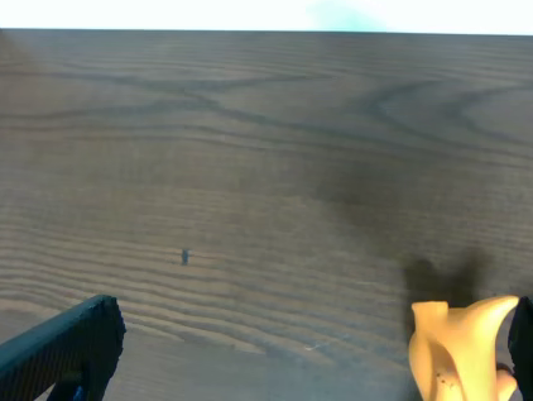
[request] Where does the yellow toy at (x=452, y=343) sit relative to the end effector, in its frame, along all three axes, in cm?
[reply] 9.8cm to the right, 15.2cm down and 12.7cm forward, gripper frame.
